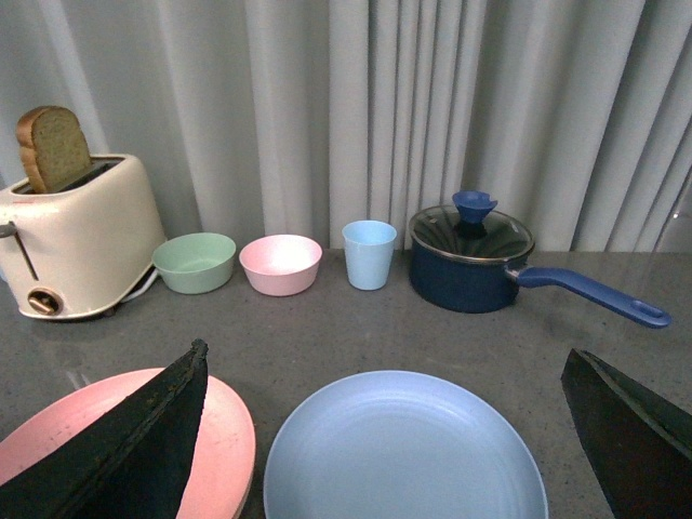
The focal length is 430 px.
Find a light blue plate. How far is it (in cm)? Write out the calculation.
Location: (406, 455)
Opposite edges: (273, 444), (524, 444)
Span in pixels = 524 - 273 = 251 px
True span ≈ 21.3 cm
Depth = focal length · true span / span in pixels = 430 · 21.3 / 251 = 36.5 cm
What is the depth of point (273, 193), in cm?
67.0
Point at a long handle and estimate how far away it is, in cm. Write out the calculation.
Location: (589, 295)
Opposite edges: (513, 268), (669, 318)
Span in pixels = √((669 - 513)² + (318 - 268)²) = 164 px
True span ≈ 17.2 cm
Depth = focal length · true span / span in pixels = 430 · 17.2 / 164 = 45.1 cm
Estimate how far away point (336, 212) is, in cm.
70.2
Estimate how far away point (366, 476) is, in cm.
36.5
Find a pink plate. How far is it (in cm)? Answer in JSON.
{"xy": [225, 434], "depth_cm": 38.2}
